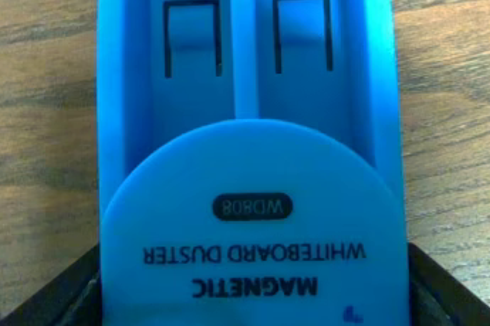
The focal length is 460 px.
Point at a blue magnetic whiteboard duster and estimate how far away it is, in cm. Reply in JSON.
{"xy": [254, 245], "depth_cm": 7.5}
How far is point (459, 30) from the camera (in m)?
0.104
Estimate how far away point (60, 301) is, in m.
0.068
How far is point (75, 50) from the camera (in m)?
0.107
